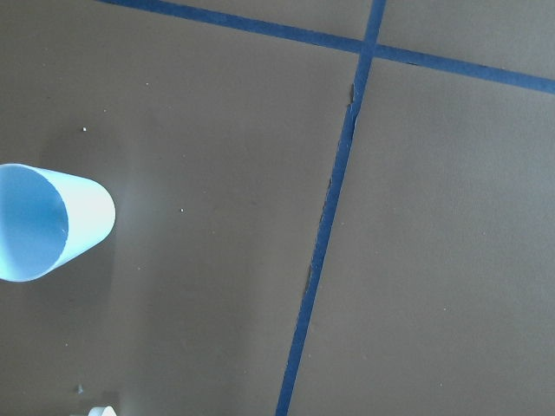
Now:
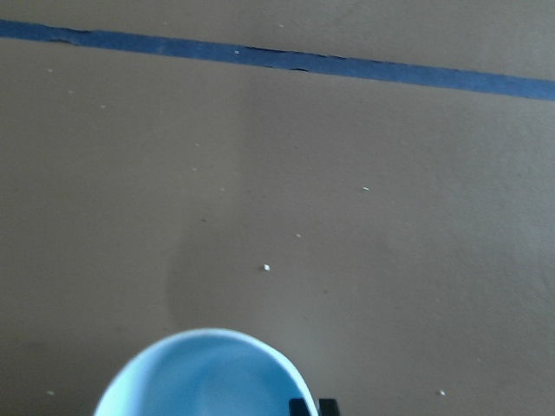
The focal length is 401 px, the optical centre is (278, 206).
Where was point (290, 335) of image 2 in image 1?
[97, 171]
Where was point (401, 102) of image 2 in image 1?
[172, 29]
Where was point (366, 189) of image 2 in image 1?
[147, 84]
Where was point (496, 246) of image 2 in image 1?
[221, 125]
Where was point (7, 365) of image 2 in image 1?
out of view
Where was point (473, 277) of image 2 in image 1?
[206, 143]
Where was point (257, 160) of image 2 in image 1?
[82, 61]
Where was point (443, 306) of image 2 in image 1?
[187, 159]
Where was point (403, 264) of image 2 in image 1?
[166, 133]
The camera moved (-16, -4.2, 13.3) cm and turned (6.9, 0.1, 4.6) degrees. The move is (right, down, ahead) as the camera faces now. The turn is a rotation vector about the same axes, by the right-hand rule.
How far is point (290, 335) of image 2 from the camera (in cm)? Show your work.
In image 1: (97, 171)
Lens distortion: small
Corrected for the turn = (97, 171) rotated by (-6.9, -0.1, -4.6) degrees = (96, 234)
Shift in x = 96 − 290 = -194 px
Pixels from centre = 96 − 278 = -182 px
Depth = (focal length × move right − pixels from centre × move ahead) / shift = (401 × (-16) − (-182) × 13.3) / (-194) = (-6416 − (-2420.6)) / (-194) = -3995.4 / (-194) = 20.6 cm
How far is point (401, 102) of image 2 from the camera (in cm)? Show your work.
In image 1: (172, 29)
Lens distortion: small
Corrected for the turn = (172, 29) rotated by (-6.9, -0.1, -4.6) degrees = (164, 92)
Shift in x = 164 − 401 = -237 px
Pixels from centre = 164 − 278 = -114 px
Depth = (focal length × move right − pixels from centre × move ahead) / shift = (401 × (-16) − (-114) × 13.3) / (-237) = (-6416 − (-1516.2)) / (-237) = -4899.8 / (-237) = 20.7 cm
